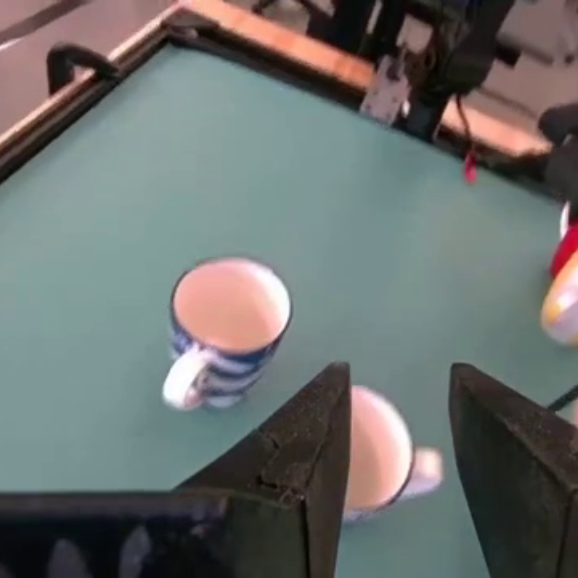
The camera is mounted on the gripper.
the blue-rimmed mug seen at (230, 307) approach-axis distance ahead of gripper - 9.6 inches.
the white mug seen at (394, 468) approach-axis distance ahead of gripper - 7.0 inches.
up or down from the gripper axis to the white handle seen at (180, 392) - Down.
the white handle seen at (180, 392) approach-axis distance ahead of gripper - 7.9 inches.
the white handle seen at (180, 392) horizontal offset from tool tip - Left: 4.9 inches.
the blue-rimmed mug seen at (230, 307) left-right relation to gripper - Left.
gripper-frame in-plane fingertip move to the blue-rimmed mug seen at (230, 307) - Left: 3.9 inches; down: 3.1 inches.
